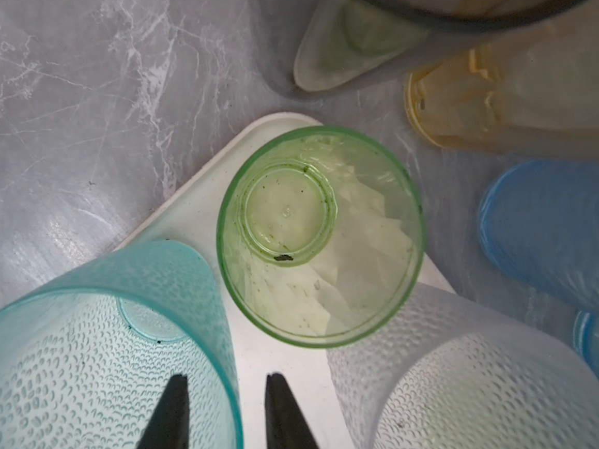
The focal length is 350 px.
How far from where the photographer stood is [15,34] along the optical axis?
159 millimetres

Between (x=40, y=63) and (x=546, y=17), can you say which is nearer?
(x=546, y=17)

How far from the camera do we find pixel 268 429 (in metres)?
0.093

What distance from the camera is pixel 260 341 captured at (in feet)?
0.688

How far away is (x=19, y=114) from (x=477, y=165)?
0.869 ft

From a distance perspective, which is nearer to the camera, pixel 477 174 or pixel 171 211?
pixel 171 211

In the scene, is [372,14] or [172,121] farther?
[172,121]

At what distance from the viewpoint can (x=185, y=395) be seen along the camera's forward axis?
8.5 centimetres

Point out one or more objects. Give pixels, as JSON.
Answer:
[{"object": "teal glass", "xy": [49, 403]}]

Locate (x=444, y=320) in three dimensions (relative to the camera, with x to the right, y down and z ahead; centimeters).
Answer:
(4.4, 2.8, 12.6)

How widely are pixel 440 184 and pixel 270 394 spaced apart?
0.171 m

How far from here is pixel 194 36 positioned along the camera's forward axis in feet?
0.591

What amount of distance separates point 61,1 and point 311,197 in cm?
17.2

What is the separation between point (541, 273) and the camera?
19.3 cm

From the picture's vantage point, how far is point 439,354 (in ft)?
0.393

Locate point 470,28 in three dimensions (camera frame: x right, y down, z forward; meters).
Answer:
(0.029, -0.032, 0.065)

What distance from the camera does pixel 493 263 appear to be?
22.9cm

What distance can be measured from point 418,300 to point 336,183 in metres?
0.072
